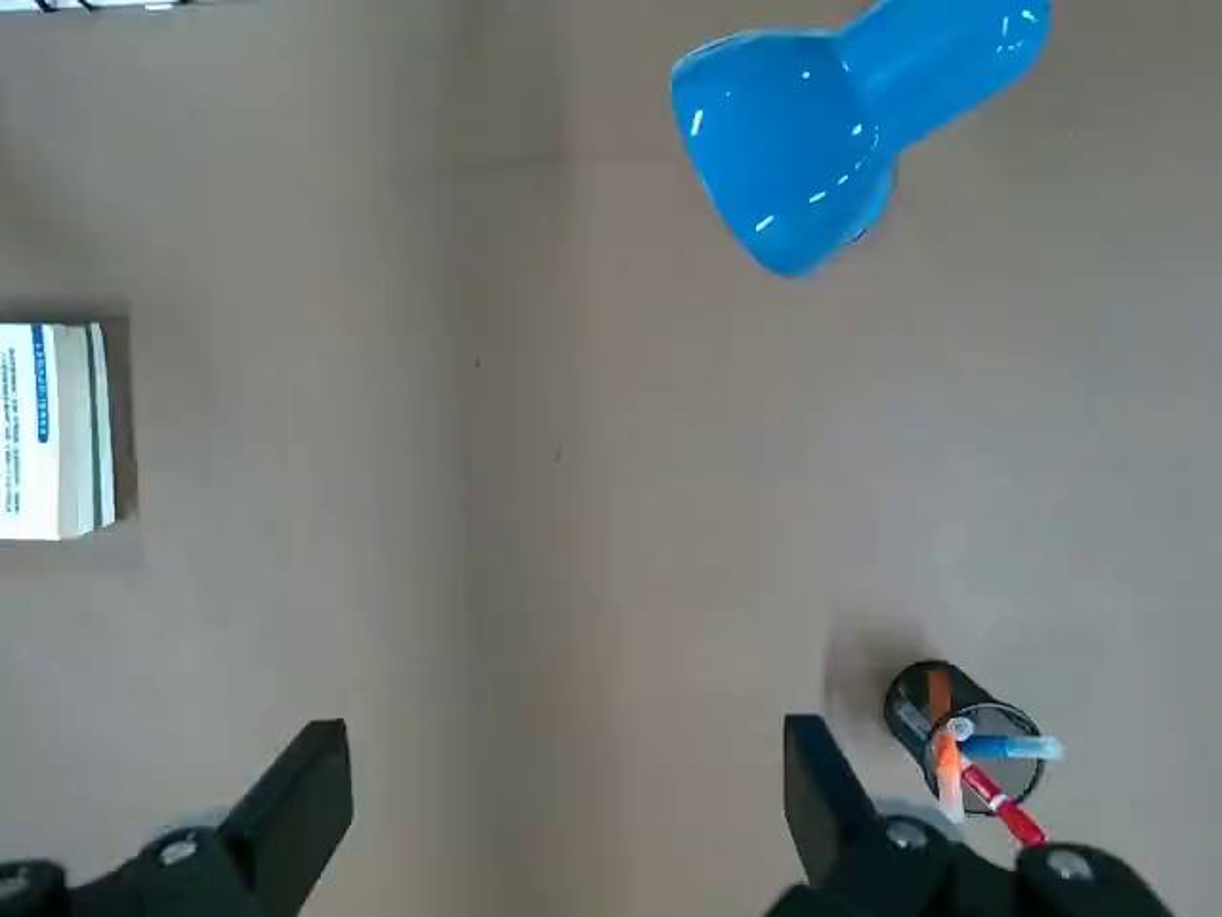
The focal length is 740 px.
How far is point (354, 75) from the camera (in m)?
0.593
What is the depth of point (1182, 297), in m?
0.597
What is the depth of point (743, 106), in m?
0.303
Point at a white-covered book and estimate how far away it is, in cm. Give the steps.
Location: (58, 449)
Edge pixels: (58, 325), (58, 539)
Size in pixels = 539 - 325 = 214 px
Actual size ≈ 16.7 cm
Distance from the camera = focal length · actual size / size in pixels = 740 · 16.7 / 214 = 57.7 cm
